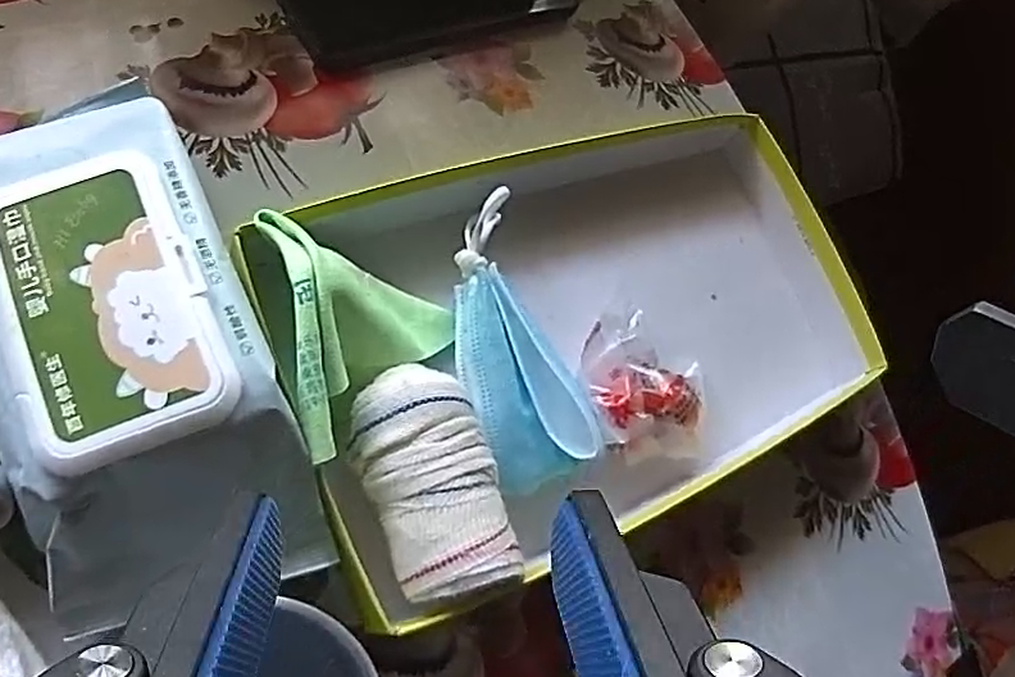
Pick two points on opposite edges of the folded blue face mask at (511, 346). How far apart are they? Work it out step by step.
Actual size ≈ 3.6 cm
Endpoints: (456, 368), (544, 333)
Apparent size = √((544 - 456)² + (368 - 333)²) = 95 px
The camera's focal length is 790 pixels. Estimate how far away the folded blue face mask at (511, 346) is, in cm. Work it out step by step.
Depth = focal length · actual size / apparent size = 790 · 3.6 / 95 = 29.9 cm
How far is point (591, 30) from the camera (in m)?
0.425
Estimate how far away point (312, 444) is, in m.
0.241
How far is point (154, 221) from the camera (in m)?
0.237
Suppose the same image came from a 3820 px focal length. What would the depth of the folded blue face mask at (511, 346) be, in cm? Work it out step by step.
Depth = focal length · actual size / apparent size = 3820 · 3.6 / 95 = 144.8 cm
